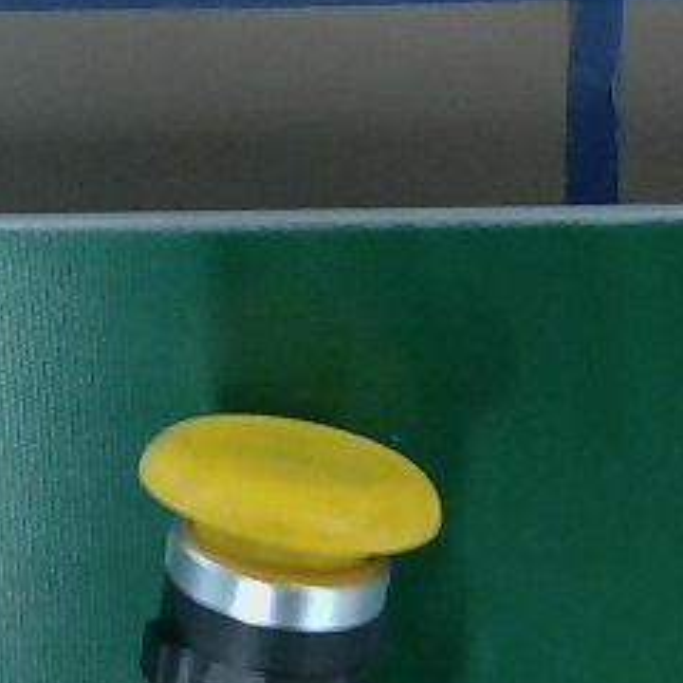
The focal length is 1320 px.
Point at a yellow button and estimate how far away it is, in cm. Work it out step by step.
Location: (283, 499)
Opposite edges: (144, 478), (439, 524)
Span in the image = √((439 - 144)² + (524 - 478)²) = 299 px
True span ≈ 4.1 cm
Distance = focal length × true span / span in the image = 1320 × 4.1 / 299 = 18.1 cm
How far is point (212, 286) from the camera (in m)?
0.191
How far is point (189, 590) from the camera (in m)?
0.180
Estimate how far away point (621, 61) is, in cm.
25.1
